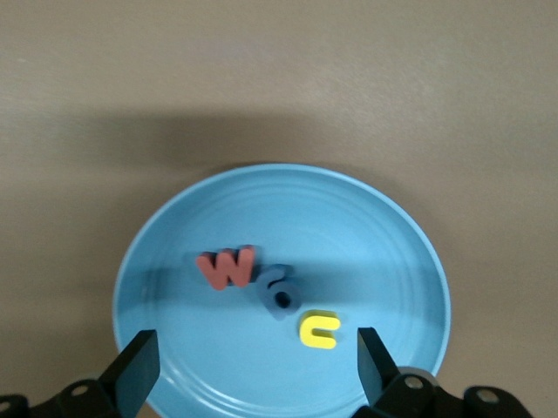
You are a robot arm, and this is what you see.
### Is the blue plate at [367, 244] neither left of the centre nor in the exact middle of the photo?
yes

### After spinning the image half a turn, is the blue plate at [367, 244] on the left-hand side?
yes

